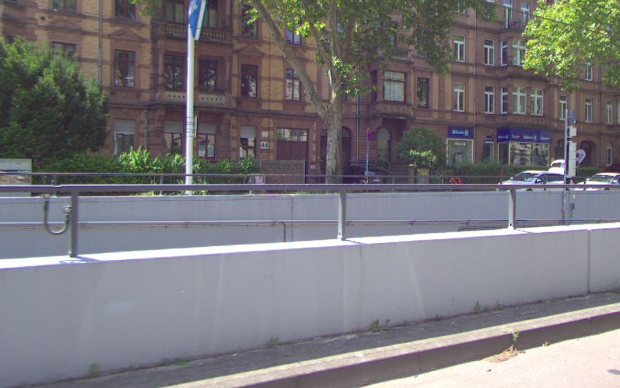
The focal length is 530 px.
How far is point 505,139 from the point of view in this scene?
134 feet

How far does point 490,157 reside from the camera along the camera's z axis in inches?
1345

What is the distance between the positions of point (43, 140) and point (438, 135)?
2208 centimetres

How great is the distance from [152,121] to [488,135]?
26.2m

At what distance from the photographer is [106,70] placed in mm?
29430

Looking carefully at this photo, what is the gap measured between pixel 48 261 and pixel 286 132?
28.3 meters

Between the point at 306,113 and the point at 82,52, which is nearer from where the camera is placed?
the point at 82,52

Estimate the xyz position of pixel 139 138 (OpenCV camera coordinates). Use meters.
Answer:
(-9.45, -2.99, 30.37)

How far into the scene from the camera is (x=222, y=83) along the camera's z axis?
31448 mm

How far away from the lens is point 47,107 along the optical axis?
28.1m

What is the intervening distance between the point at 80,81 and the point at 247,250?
52.4 feet

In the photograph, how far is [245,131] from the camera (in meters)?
33.2

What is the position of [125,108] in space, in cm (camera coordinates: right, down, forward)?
(-1009, -453, 2981)

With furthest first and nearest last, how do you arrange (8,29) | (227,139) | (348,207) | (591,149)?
(591,149) > (227,139) > (8,29) > (348,207)

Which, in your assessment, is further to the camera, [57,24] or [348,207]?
[57,24]

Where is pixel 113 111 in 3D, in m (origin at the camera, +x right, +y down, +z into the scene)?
(-10.64, -4.34, 29.66)

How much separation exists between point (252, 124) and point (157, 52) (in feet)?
23.1

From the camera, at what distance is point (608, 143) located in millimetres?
49161

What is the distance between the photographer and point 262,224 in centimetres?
1252

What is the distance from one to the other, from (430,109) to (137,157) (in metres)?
22.8

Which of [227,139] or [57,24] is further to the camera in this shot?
[227,139]

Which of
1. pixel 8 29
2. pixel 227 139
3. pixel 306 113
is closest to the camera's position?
pixel 8 29

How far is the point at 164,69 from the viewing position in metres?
31.2
